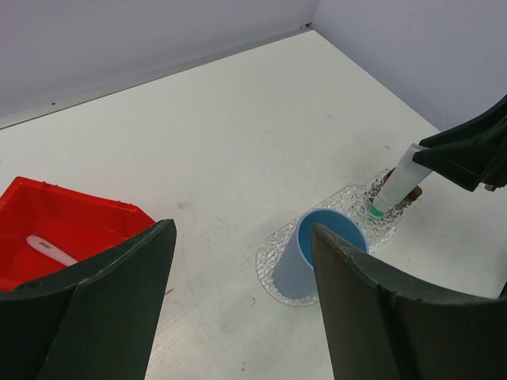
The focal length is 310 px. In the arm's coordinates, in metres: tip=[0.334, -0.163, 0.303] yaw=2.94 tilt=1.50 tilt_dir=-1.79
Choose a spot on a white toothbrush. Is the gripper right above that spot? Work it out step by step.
White toothbrush: at (40, 245)
Going straight down, the gripper lands at: (192, 339)
Gap right in the image: about -0.200 m
Gap up in the image: about 0.090 m
Image right, in the arm's axes = (cos(yaw), sin(yaw)) = (cos(2.94), sin(2.94)) = (-0.980, 0.200)
Image up, in the arm's axes = (-sin(yaw), cos(yaw)) = (-0.200, -0.980)
Move = gap right * image right + gap up * image up = -0.200 * (-0.980, 0.200) + 0.090 * (-0.200, -0.980) = (0.178, -0.128) m
New position = tip + move = (0.334, -0.163) + (0.178, -0.128) = (0.512, -0.291) m
Distance to move = sqrt(0.178^2 + (-0.128)^2) = 0.219 m
Lined up (within 0.02 m)? 0.219 >= 0.02, so no
